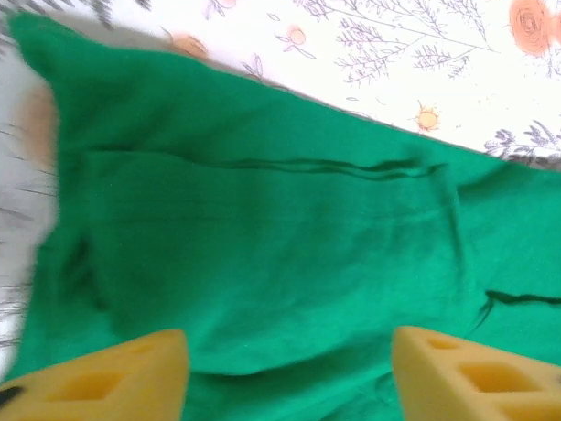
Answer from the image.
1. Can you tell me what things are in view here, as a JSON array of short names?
["green cloth garment", "white floral-patterned fabric", "yellow-orange gripper fingers"]
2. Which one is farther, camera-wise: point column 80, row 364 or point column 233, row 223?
Point column 233, row 223.
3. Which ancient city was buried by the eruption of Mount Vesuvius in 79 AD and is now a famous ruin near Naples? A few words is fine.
Pompeii
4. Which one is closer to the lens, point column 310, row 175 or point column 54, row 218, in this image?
Point column 54, row 218.
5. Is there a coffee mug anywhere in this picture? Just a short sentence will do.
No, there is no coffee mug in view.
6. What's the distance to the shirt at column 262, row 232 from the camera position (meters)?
0.149 metres.
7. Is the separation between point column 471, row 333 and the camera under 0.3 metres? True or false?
True.
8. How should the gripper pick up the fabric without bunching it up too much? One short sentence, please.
Pinch it gently by an edge and lift it slowly.
